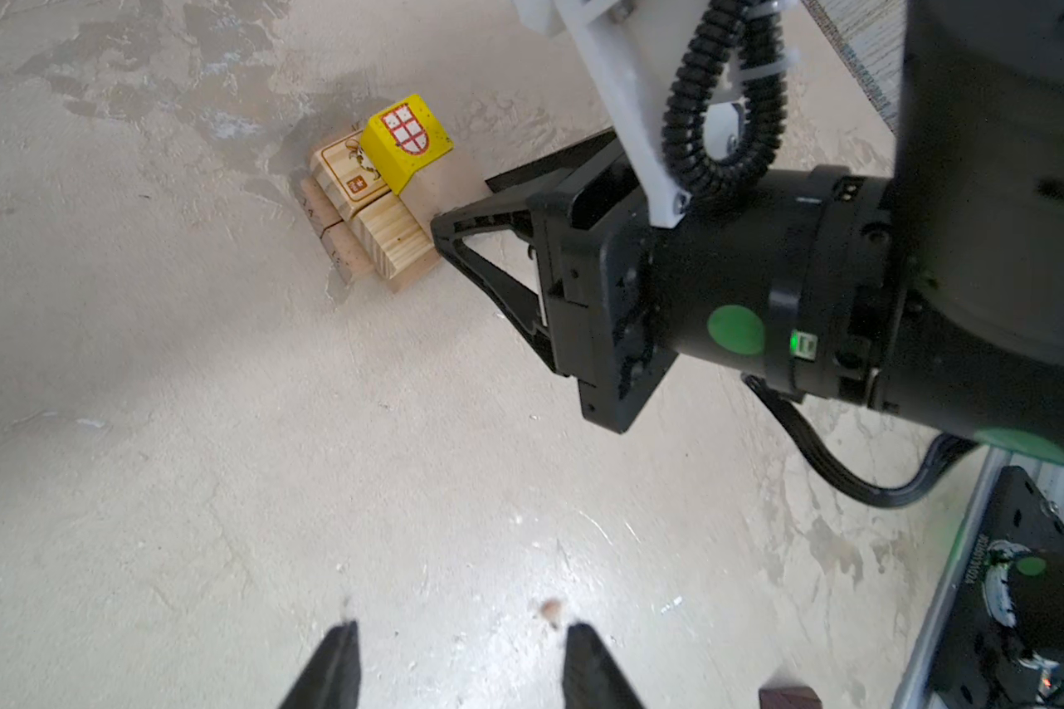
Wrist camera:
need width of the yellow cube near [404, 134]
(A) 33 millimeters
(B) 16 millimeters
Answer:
A
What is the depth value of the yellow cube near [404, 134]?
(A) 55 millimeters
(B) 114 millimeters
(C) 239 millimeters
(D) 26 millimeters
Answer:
C
